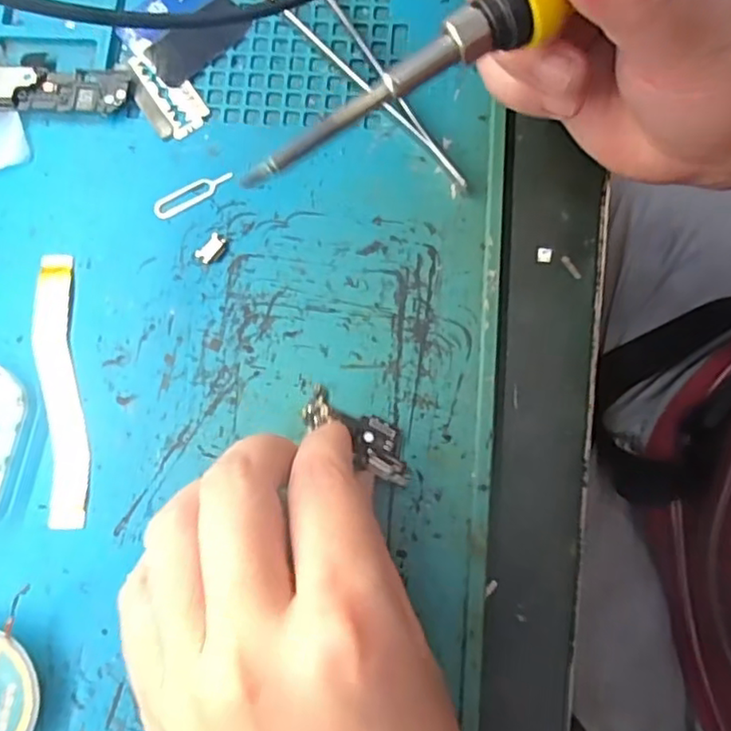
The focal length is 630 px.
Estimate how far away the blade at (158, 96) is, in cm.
25.5
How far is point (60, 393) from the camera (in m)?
0.232
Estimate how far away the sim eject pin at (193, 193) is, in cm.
24.4
